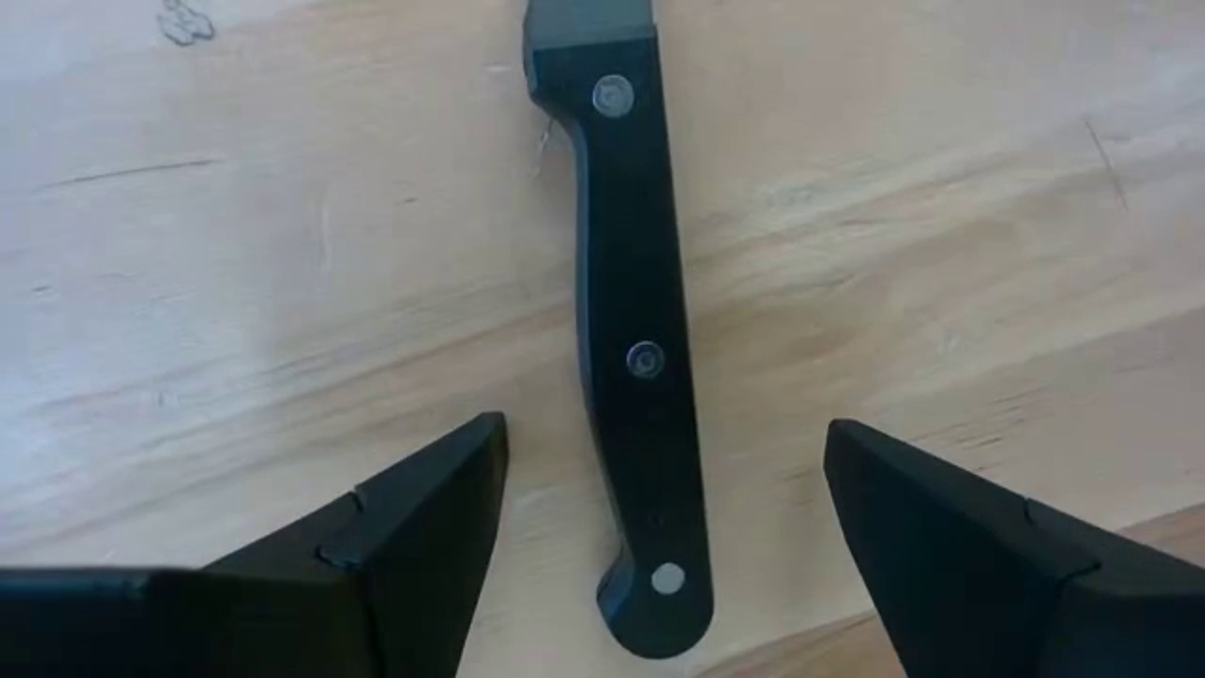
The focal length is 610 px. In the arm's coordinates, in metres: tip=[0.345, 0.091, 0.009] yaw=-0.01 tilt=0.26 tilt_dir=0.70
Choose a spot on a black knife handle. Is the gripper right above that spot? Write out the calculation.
Black knife handle: at (633, 345)
Spot straight below the gripper: (662, 451)
Offset right in the picture ≈ -0.009 m
Offset up in the picture ≈ 0.023 m
Picture right, in the arm's axes = (cos(yaw), sin(yaw)) = (cos(-0.01), sin(-0.01)) = (1.000, -0.010)
Picture up, in the arm's axes = (-sin(yaw), cos(yaw)) = (0.010, 1.000)
Move = offset right × picture right + offset up × picture up = -0.009 × (1.000, -0.010) + 0.023 × (0.010, 1.000) = (-0.009, 0.023) m
Goal = tip + move = (0.345, 0.091) + (-0.009, 0.023) = (0.336, 0.114) m
Length of the move = √((-0.009)² + 0.023²) = 0.025 m
Lined up (within 0.02 m)? 0.025 ≥ 0.02, so no
